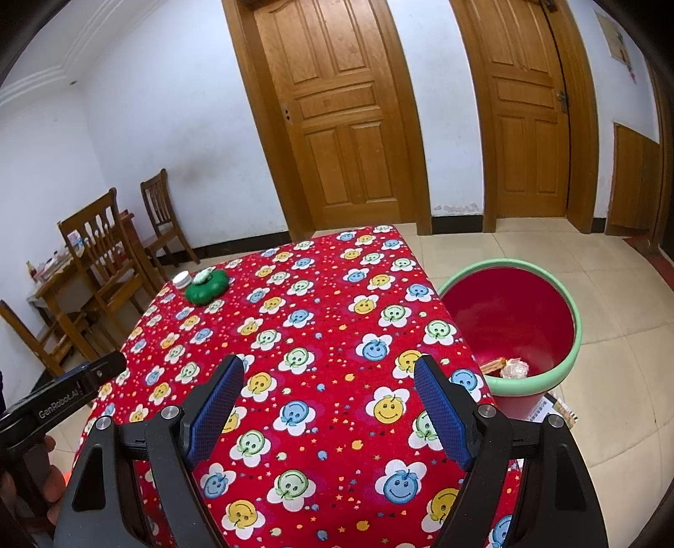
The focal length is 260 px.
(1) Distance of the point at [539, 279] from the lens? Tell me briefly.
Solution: 32.2 centimetres or so.
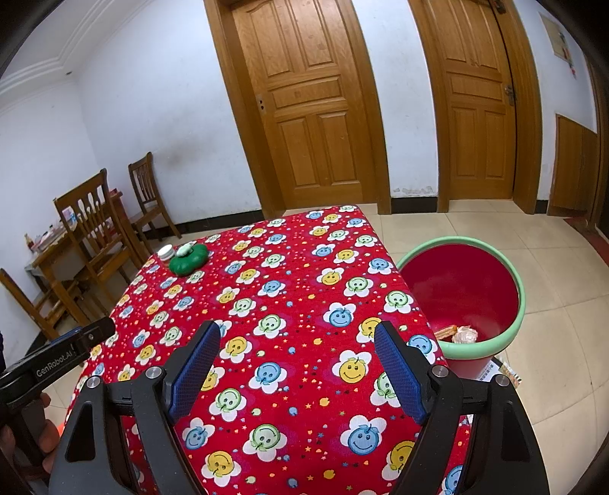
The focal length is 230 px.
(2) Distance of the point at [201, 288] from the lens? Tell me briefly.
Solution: 38.7 centimetres or so.
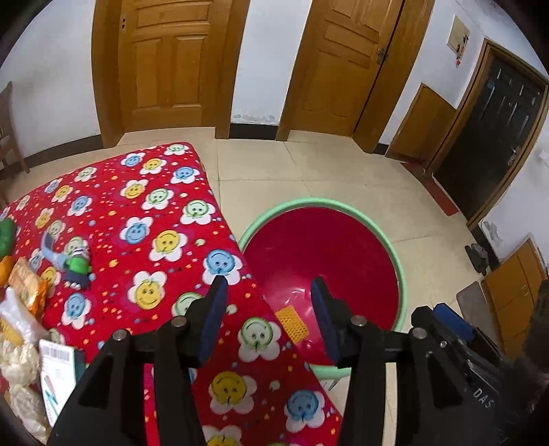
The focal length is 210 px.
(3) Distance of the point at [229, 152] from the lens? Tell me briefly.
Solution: 130.2 centimetres or so.
